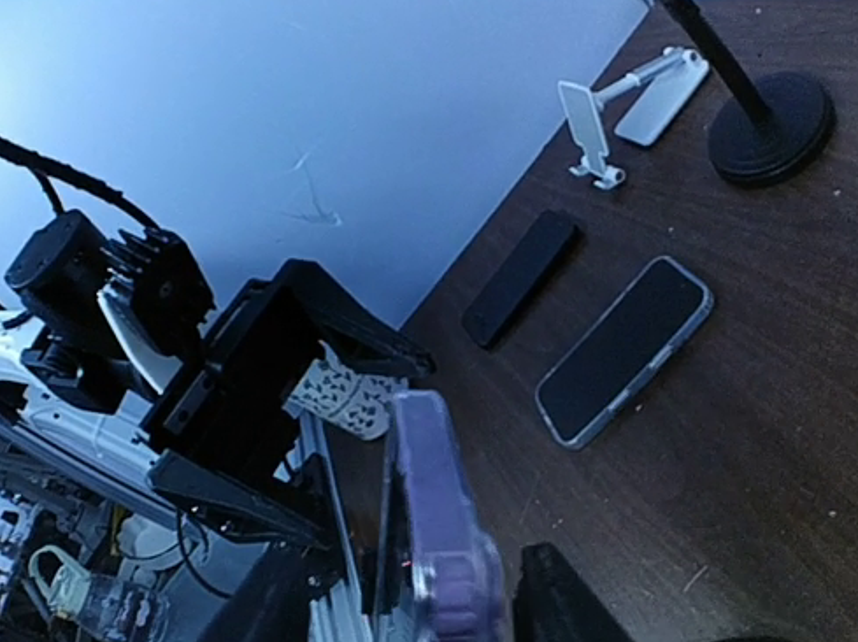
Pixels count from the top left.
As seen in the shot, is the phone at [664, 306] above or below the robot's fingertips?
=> above
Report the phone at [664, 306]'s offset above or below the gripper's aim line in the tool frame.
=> down by 104 mm
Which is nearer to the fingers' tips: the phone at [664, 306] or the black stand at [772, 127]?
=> the phone
